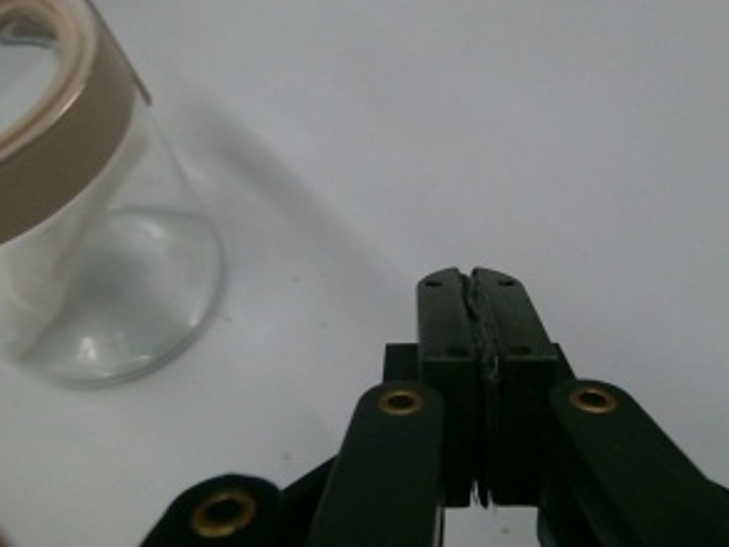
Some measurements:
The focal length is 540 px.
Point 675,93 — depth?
approx. 22.6 cm
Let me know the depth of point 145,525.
approx. 16.1 cm
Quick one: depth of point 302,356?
approx. 18.2 cm
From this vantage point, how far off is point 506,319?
approx. 8.2 cm
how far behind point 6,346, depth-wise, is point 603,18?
approx. 5.9 cm
